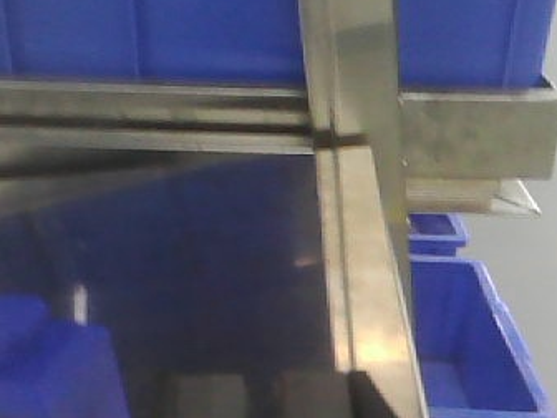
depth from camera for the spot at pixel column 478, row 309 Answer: 123.5cm
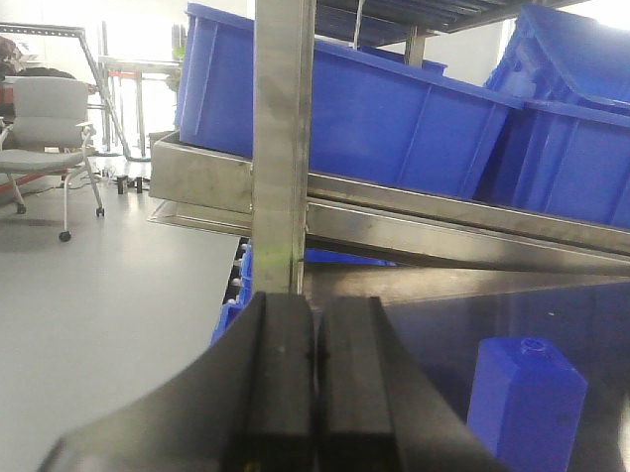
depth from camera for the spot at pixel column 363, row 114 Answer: 65.2cm
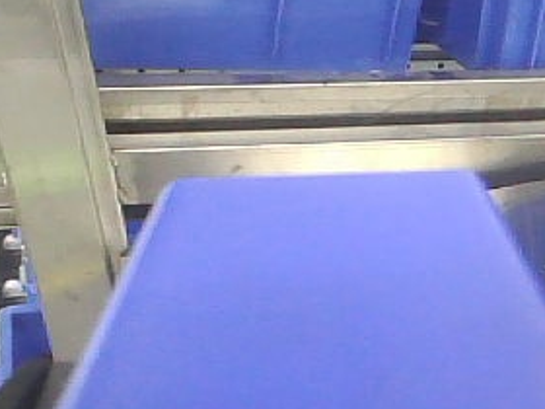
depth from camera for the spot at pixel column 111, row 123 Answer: 64.2cm
